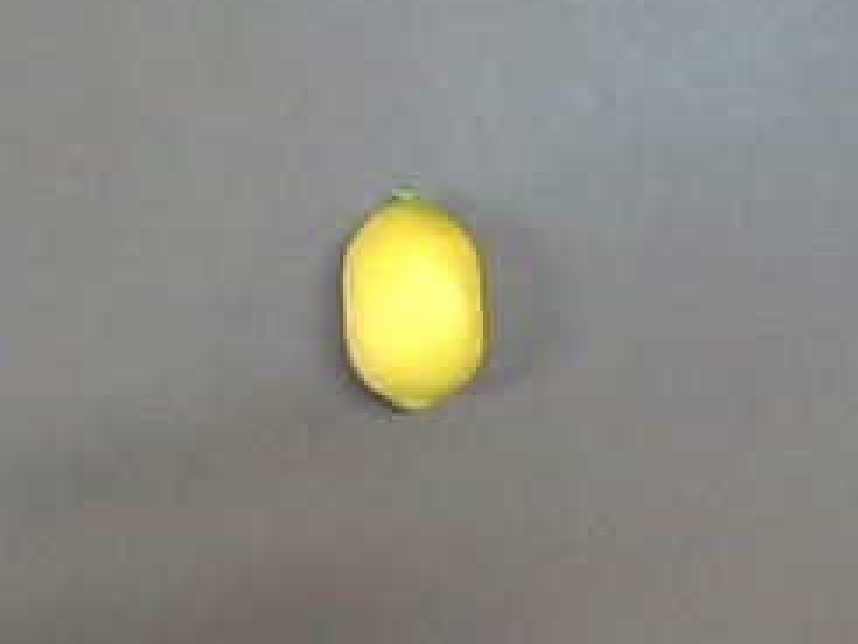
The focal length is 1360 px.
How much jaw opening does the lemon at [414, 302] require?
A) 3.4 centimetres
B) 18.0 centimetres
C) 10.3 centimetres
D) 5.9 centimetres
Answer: D
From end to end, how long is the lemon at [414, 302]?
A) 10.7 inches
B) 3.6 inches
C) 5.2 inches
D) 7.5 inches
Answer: B
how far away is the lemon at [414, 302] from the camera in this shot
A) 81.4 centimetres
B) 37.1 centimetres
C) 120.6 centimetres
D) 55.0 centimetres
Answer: D
